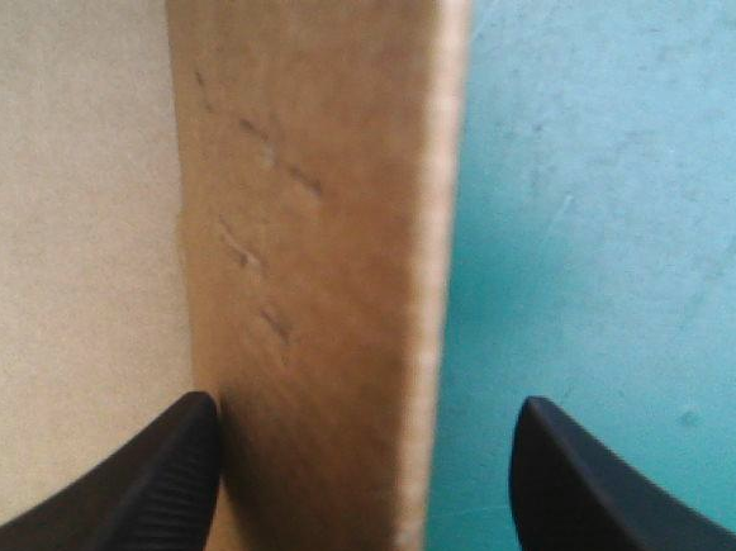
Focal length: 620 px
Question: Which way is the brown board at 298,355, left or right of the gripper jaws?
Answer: left

